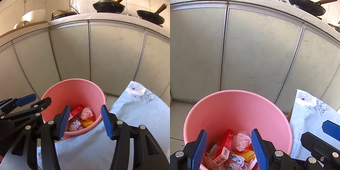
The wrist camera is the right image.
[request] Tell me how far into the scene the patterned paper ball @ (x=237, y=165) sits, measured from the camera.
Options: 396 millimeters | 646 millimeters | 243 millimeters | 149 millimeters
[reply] 243 millimeters
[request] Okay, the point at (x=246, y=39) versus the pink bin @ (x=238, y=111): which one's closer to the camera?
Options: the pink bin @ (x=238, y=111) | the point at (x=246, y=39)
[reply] the pink bin @ (x=238, y=111)
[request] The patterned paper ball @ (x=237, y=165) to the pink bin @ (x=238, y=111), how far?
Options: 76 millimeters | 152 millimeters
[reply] 152 millimeters
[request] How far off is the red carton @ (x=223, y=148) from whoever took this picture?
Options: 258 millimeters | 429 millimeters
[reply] 258 millimeters
